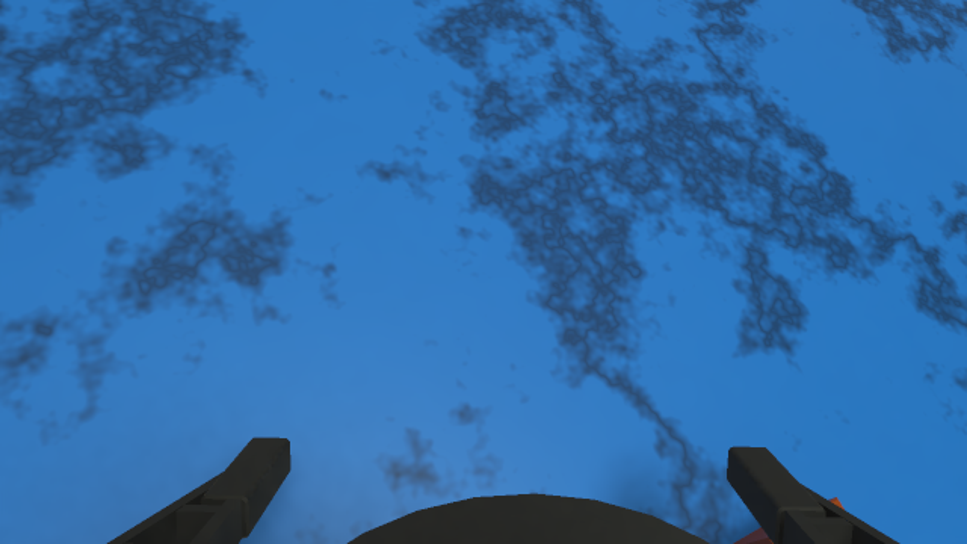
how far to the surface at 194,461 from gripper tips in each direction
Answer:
Left by 77 mm; down by 8 mm; forward by 16 mm.
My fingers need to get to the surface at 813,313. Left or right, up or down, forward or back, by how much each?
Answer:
Right by 106 mm; up by 13 mm; forward by 93 mm.
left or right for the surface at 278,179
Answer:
Left.
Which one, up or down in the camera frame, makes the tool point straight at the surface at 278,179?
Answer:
Up.
